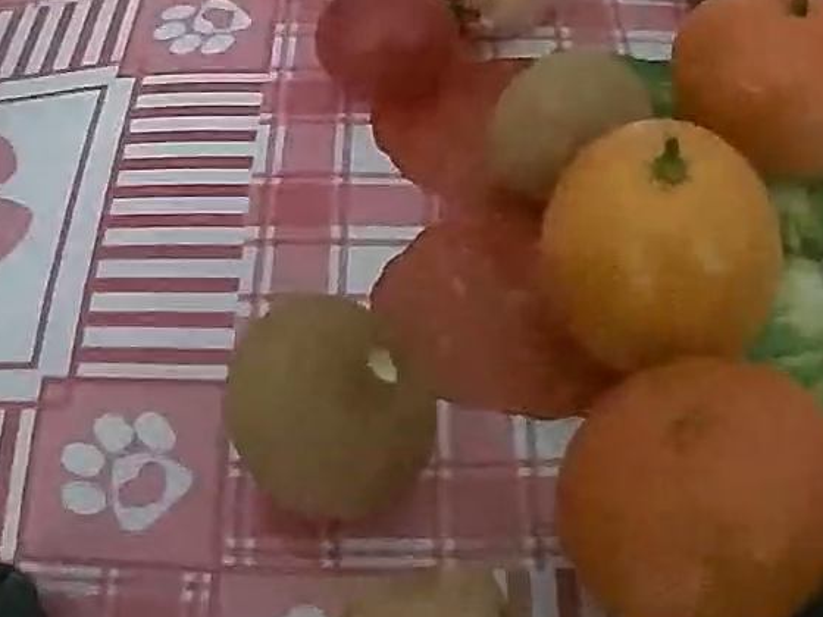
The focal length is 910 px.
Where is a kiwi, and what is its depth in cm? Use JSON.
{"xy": [326, 417], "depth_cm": 10.5}
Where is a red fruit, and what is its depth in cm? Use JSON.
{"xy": [382, 40], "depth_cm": 14.7}
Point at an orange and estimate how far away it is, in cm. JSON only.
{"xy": [710, 491], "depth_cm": 9.2}
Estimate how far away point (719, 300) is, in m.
0.107
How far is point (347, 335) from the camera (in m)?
0.107
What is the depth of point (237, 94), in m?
0.161
